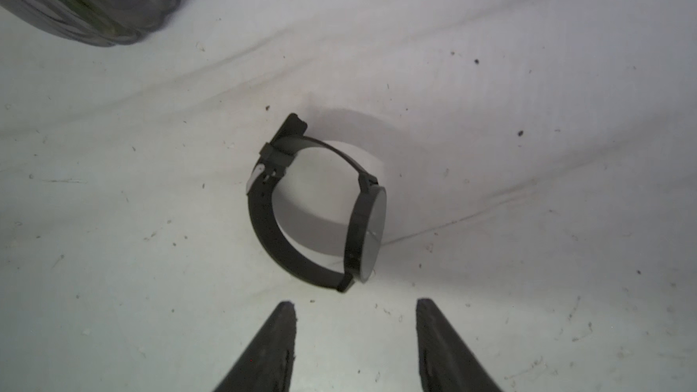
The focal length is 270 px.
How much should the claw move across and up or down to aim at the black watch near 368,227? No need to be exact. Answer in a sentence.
To point right at the black watch near 368,227, I need to shift 6 mm right and 19 mm up.
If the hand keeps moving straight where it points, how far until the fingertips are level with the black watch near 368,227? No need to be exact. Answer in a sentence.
In the pointing direction, the distance still to close between the jaws and the black watch near 368,227 is 22 mm.
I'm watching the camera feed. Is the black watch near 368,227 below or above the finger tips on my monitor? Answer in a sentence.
The black watch near 368,227 appears above the finger tips in the photo.
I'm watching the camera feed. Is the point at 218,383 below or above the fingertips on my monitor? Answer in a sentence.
In the photo, the point at 218,383 is below the fingertips.
